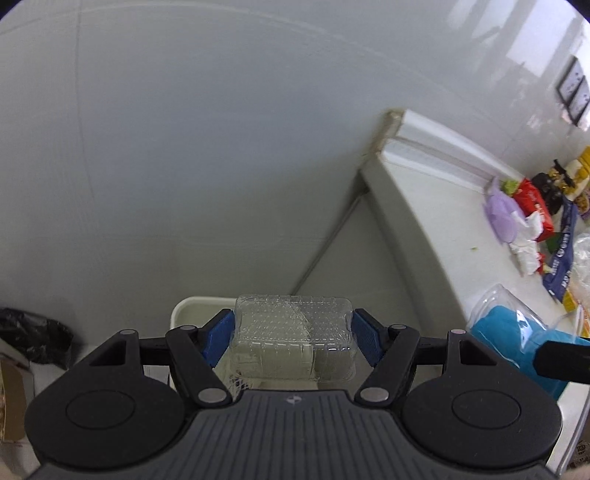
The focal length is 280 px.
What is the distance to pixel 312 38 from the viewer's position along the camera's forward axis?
0.601ft

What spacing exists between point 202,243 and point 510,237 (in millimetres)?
429

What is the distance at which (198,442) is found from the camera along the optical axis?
4.1 cm

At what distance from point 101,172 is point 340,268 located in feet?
1.13

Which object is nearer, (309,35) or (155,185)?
(309,35)

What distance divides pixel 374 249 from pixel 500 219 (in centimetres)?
18.7

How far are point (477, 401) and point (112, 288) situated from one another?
20.98 inches

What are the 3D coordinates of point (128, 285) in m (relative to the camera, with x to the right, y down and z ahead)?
(-0.303, 0.073, 0.417)

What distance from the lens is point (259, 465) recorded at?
0.121 ft

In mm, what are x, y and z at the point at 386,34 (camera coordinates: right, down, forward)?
(86, -198, 183)

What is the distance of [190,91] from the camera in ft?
0.66

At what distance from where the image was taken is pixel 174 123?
22.2 cm

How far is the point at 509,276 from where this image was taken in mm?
240

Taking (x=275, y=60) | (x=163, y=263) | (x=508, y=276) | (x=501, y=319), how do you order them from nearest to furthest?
1. (x=501, y=319)
2. (x=275, y=60)
3. (x=508, y=276)
4. (x=163, y=263)

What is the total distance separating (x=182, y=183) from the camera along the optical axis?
28.1cm

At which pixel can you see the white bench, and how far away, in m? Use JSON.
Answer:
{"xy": [435, 207], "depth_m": 0.259}

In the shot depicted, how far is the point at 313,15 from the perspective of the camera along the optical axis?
0.17 meters

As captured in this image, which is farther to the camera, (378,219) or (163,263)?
(163,263)
